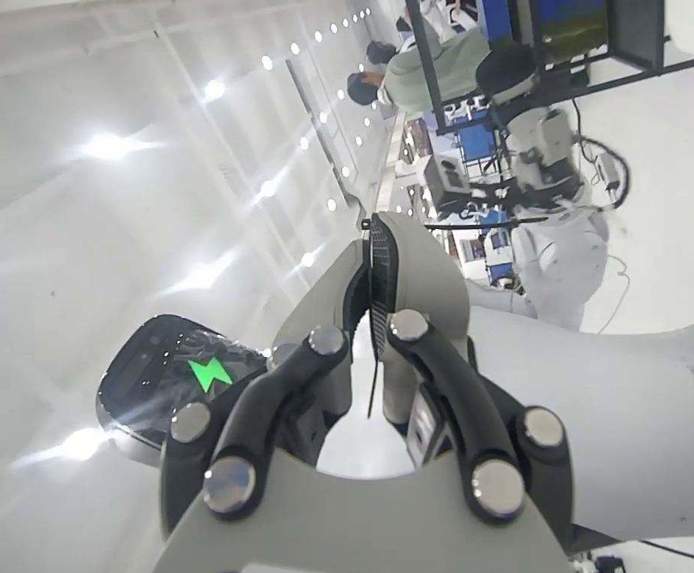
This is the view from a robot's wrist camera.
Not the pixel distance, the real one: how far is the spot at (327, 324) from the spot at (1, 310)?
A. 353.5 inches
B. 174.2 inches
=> B
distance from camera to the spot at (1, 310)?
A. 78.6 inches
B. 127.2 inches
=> B
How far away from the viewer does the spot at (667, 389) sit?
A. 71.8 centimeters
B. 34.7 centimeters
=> B
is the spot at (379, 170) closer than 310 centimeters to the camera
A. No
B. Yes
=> A
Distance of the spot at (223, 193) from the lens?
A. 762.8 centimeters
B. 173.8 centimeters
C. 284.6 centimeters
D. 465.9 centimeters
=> D
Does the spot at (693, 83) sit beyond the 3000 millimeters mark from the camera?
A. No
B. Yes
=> A
